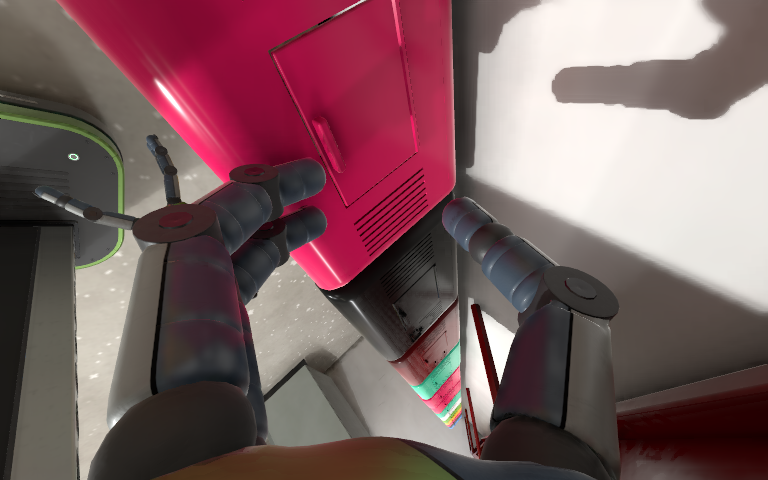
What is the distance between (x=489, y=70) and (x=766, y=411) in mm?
245

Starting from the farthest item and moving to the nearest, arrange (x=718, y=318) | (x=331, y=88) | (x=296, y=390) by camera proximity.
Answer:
(x=296, y=390) → (x=718, y=318) → (x=331, y=88)

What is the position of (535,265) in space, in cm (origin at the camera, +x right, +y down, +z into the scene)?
(4.8, 0.8, 8.7)

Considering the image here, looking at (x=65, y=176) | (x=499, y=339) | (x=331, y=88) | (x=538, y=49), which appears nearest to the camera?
(x=331, y=88)

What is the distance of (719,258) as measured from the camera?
0.147 m

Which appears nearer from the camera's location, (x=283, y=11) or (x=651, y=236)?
(x=283, y=11)

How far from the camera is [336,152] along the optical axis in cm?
12.9

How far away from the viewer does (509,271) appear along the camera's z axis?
91 mm

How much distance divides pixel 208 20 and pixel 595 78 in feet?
0.550

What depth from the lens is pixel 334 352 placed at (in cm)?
291.0

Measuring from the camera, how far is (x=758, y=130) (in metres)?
0.108

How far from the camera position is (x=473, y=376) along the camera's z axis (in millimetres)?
893

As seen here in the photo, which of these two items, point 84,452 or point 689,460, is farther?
point 84,452

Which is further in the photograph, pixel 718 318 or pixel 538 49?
pixel 718 318

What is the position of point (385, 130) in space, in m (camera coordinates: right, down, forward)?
(0.001, -0.060, 0.150)

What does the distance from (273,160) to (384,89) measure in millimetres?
65

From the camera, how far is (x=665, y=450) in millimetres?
226

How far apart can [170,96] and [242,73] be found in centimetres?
2.4

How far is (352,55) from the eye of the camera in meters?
0.117

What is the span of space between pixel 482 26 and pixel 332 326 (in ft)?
8.826

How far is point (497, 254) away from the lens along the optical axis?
0.315 ft

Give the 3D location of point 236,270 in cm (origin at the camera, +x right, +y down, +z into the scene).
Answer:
(-4.8, 1.0, 9.0)

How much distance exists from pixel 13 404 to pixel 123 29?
0.718 m
